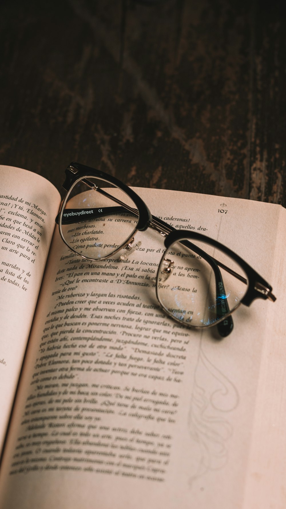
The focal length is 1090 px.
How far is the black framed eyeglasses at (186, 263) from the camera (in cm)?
58.4
